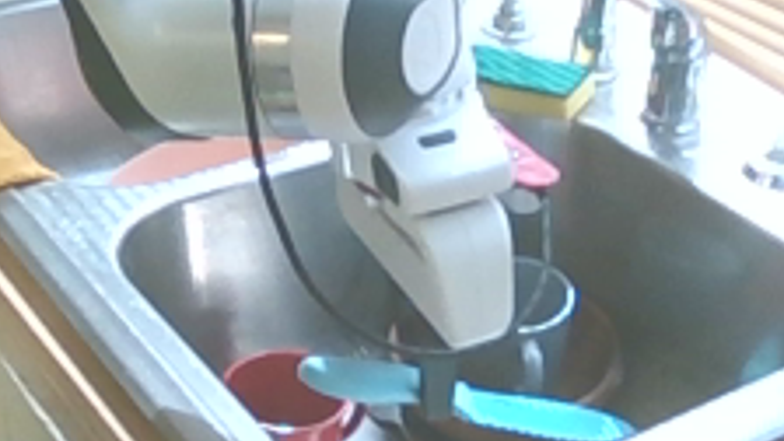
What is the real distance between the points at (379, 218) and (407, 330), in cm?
7.7
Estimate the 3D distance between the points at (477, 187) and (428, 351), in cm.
14.4
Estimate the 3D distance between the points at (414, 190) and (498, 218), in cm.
5.0
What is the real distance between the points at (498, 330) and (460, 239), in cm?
5.8
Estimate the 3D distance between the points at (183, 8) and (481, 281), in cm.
20.8
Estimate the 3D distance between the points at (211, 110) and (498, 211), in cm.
16.3
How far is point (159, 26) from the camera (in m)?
0.659
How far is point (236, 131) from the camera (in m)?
0.679
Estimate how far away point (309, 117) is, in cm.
65.2
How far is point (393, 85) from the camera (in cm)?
64.3
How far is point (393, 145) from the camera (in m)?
0.738
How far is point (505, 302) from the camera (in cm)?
74.7
